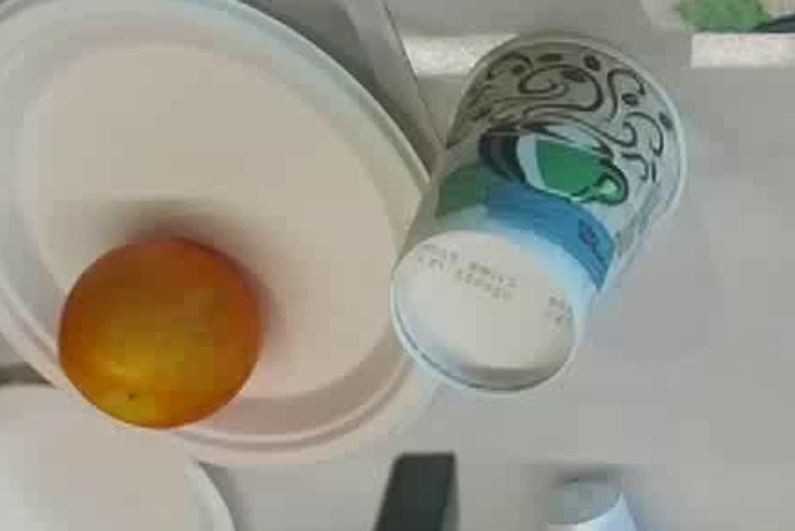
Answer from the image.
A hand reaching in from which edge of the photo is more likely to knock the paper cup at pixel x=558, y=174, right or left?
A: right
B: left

A

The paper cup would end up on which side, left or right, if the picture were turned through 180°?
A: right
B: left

B

